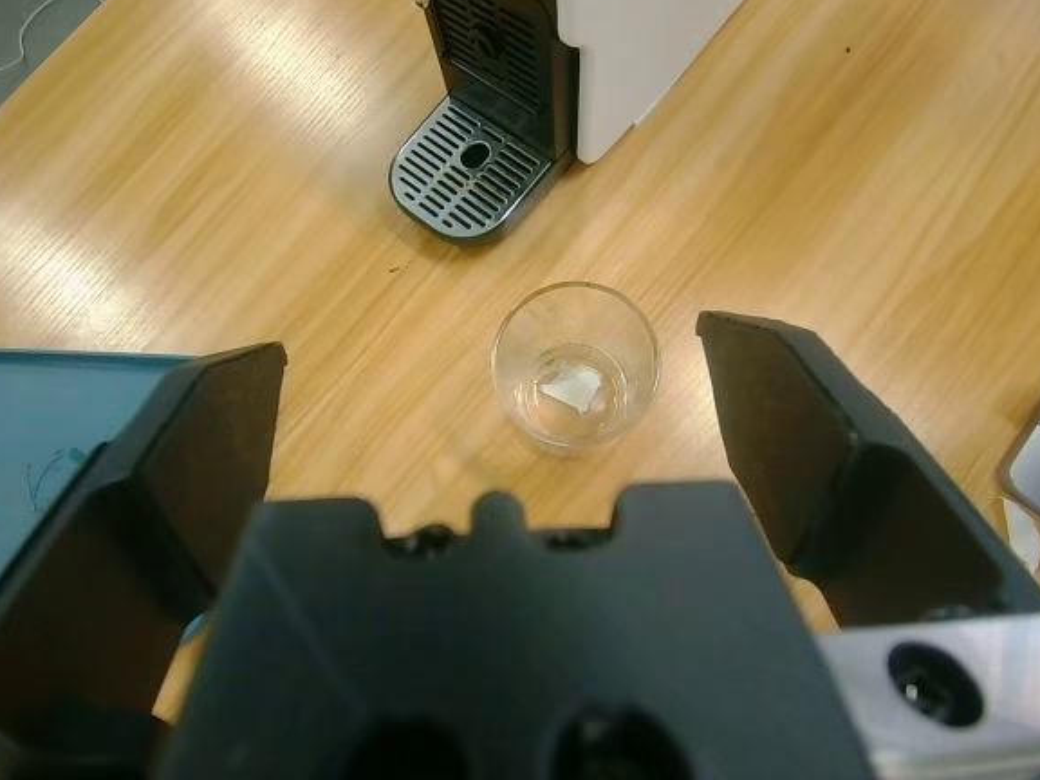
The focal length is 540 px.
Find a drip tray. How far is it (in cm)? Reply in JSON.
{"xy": [464, 174], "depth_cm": 31.9}
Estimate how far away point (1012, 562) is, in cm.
5.8
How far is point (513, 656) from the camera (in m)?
0.044
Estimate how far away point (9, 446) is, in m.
0.342
